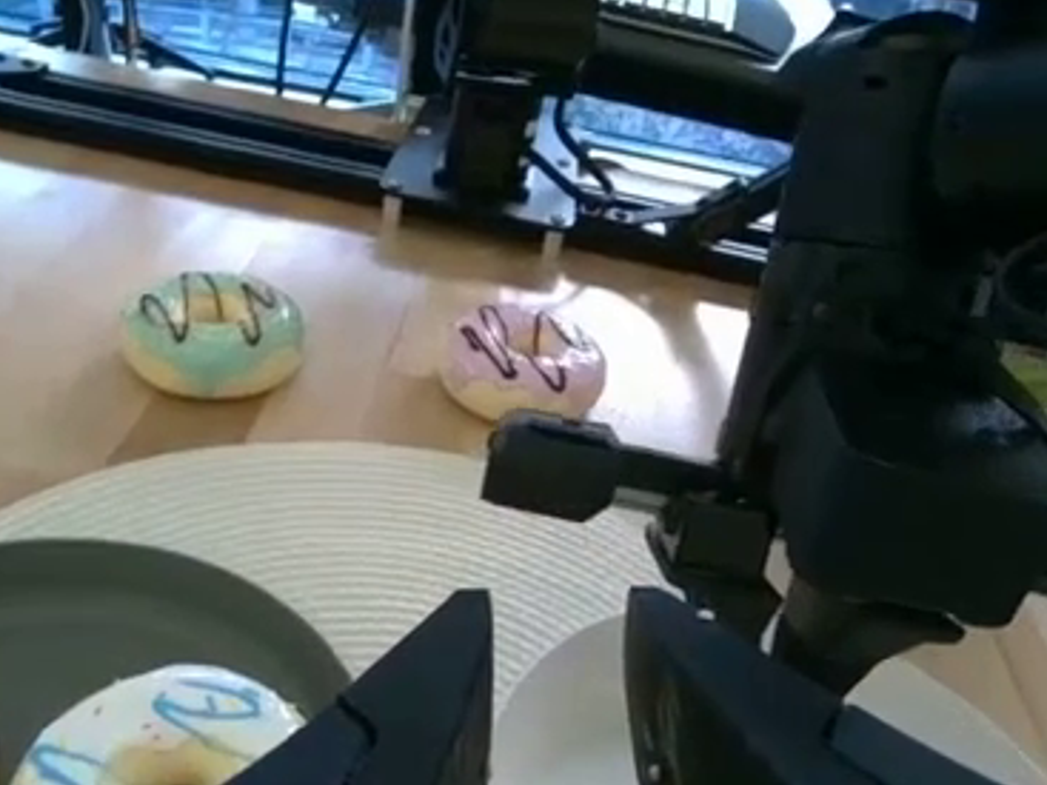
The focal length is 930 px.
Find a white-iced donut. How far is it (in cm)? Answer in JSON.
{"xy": [175, 726], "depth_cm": 25.1}
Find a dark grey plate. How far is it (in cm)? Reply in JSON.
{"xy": [49, 618], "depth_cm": 30.0}
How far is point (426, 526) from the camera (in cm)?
37.9
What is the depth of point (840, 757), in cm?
6.6
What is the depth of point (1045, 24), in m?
0.18
